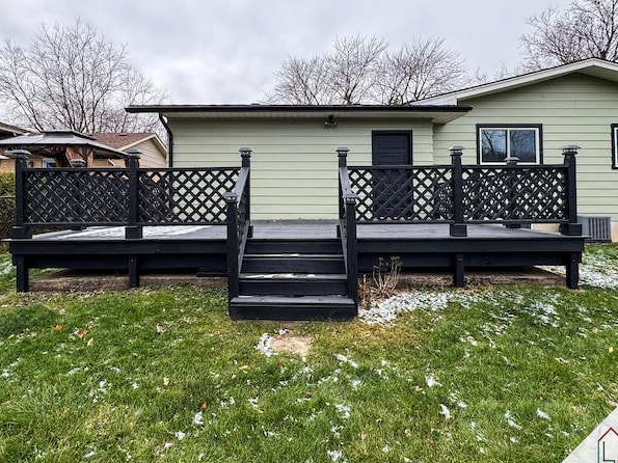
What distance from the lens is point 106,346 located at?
3.13 m

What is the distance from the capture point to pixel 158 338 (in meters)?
3.26

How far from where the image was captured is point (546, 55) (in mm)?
17752

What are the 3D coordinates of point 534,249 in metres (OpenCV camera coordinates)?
(2.88, 0.23, 4.47)

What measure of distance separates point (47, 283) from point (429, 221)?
5.07 m

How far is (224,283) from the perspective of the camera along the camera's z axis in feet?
15.3

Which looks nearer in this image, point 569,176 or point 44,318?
point 44,318

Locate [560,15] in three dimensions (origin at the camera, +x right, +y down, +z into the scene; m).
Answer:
(12.24, -10.56, 16.78)

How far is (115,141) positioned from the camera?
16.4 metres

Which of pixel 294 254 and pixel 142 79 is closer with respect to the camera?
pixel 294 254

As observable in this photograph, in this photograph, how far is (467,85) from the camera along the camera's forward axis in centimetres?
2031

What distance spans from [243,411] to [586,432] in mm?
2061

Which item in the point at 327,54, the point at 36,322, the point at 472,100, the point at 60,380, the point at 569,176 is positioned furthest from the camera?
the point at 327,54

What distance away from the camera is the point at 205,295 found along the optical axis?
4.32m

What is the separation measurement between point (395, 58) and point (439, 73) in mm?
2822

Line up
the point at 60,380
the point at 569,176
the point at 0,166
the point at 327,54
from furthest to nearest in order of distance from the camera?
the point at 327,54
the point at 0,166
the point at 569,176
the point at 60,380

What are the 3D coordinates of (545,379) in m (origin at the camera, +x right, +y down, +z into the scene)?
(1.76, 1.10, 2.62)

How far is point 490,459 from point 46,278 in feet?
17.8

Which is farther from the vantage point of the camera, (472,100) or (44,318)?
(472,100)

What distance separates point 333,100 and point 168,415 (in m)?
21.5

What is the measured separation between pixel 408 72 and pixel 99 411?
22756mm

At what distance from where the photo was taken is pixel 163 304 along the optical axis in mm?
4013

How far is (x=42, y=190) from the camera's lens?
4.44 meters
